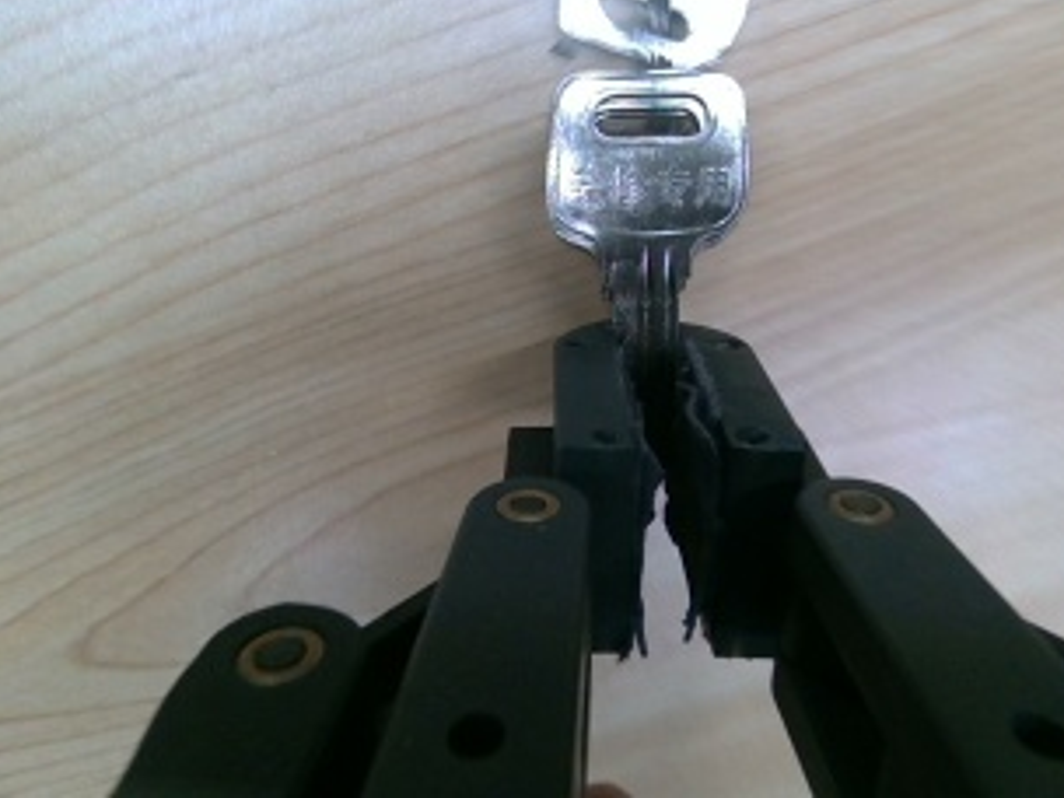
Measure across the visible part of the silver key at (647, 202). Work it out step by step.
Physical size ≈ 3.5 cm
Opposite edges: (647, 75), (647, 376)
Size in the image = 376 - 75 = 301 px
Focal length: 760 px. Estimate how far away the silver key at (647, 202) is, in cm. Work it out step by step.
Distance from the camera = focal length * physical size / size in the image = 760 * 3.5 / 301 = 8.8 cm
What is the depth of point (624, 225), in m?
0.09
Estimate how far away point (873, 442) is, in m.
0.12
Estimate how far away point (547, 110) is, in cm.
10.4
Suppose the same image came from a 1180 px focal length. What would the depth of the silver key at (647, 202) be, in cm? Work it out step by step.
Distance from the camera = focal length * physical size / size in the image = 1180 * 3.5 / 301 = 13.7 cm
